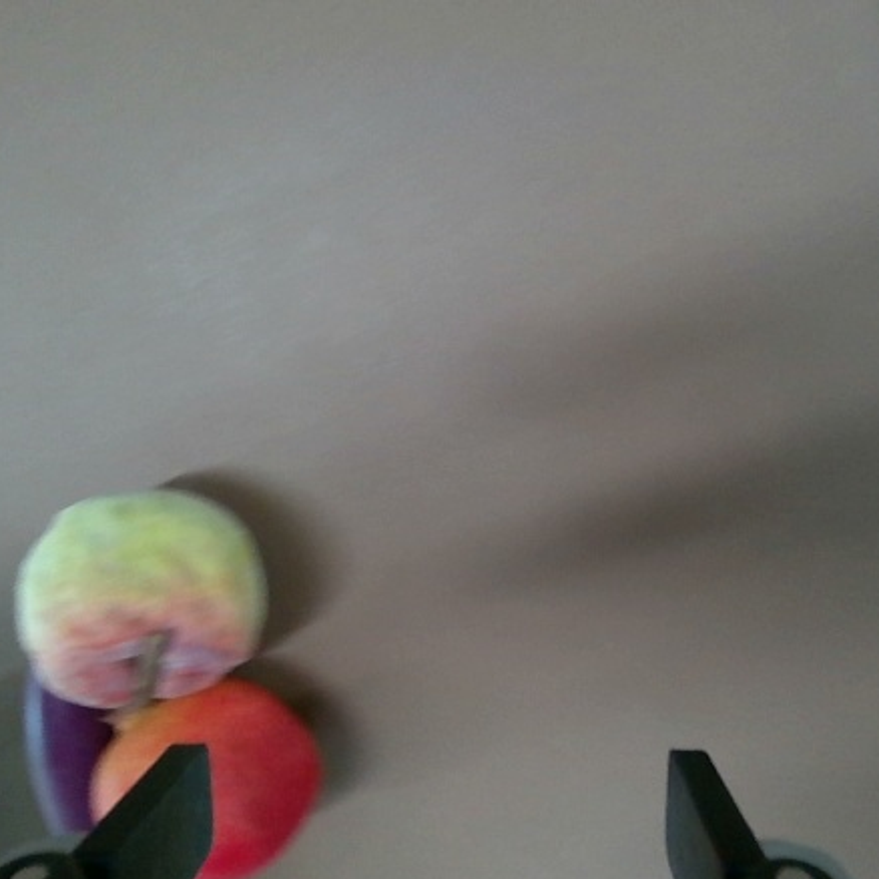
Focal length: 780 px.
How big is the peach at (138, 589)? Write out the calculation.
Actual span: about 7.2 cm
Endpoints: (123, 495), (156, 695)
Apparent span = sqrt((156 - 123)^2 + (695 - 495)^2) = 203 px
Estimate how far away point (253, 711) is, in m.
0.29
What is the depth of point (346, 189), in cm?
26.8
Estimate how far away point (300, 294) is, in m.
0.28
